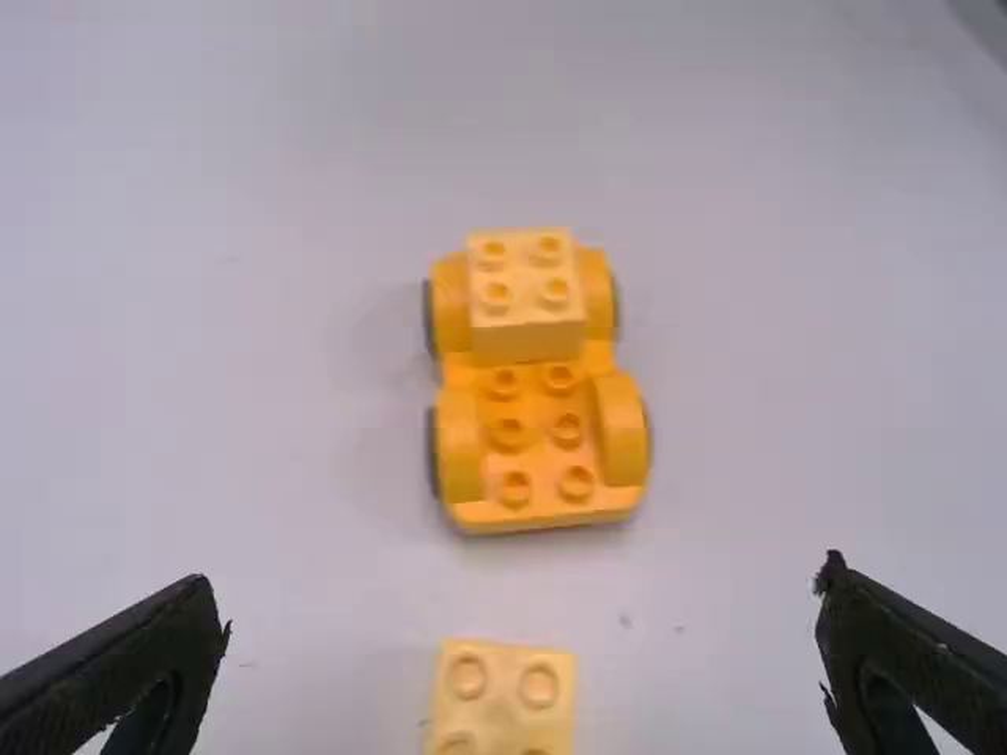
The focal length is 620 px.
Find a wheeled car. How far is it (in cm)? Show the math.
Position in the image: (535, 379)
Edge pixels: (522, 229), (548, 527)
Span in the image = √((548 − 522)² + (527 − 229)²) = 299 px
Real span ≈ 8.8 cm
Depth = focal length × real span / span in the image = 620 × 8.8 / 299 = 18.2 cm
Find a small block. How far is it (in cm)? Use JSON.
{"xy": [504, 700], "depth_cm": 13.2}
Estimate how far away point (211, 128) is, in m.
0.28
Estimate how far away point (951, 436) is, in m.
0.19
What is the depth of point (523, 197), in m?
0.25
